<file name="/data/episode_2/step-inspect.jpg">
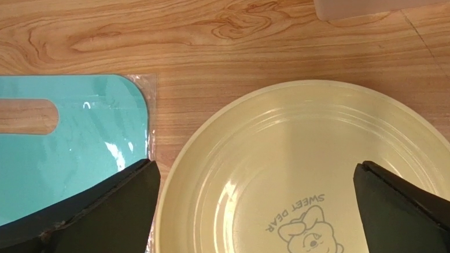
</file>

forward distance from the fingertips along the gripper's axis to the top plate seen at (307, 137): 76 mm
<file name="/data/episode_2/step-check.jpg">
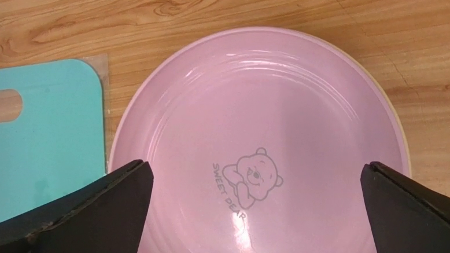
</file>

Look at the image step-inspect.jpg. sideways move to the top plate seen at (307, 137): 37 mm to the right
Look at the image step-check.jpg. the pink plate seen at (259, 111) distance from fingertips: 138 mm
